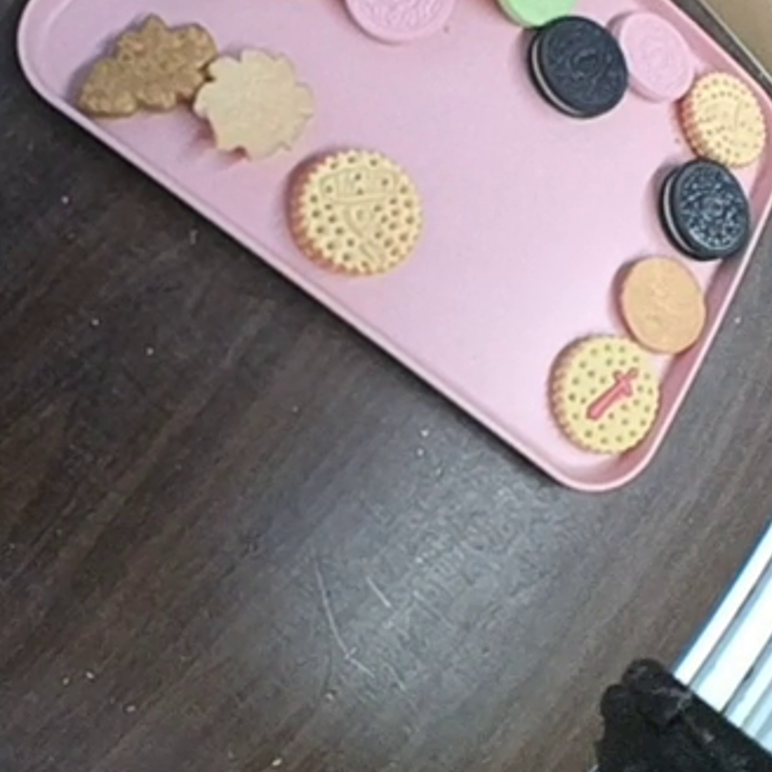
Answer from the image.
Prompt: To get rid of the black cookie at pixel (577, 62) with a single half-width crop, which side should I cut away, right or left?
Response: Right

Prompt: As a diptych made by cutting this image in two, which panel shows the black cookie, left or right?
Response: Right

